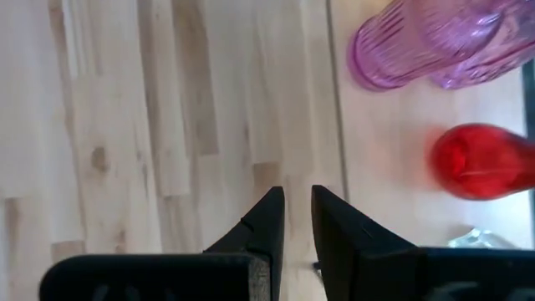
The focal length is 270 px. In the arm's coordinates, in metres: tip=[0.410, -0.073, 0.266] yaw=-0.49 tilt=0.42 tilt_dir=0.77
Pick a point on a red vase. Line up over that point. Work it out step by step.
Red vase: at (481, 155)
Spot straight below the gripper: (253, 170)
Offset right in the image ~ 0.170 m
Offset up in the image ~ 0.021 m
Image right, in the arm's axes = (cos(yaw), sin(yaw)) = (cos(-0.49), sin(-0.49)) = (0.882, -0.471)
Image up, in the arm's axes = (-sin(yaw), cos(yaw)) = (0.471, 0.882)
Move = offset right * image right + offset up * image up = 0.170 * (0.882, -0.471) + 0.021 * (0.471, 0.882) = (0.160, -0.062) m
Target = tip + move = (0.410, -0.073) + (0.160, -0.062) = (0.570, -0.135) m
Length of the move = sqrt(0.160**2 + (-0.062)**2) = 0.172 m
Already lined up (within 0.02 m)? 0.172 >= 0.02, so no
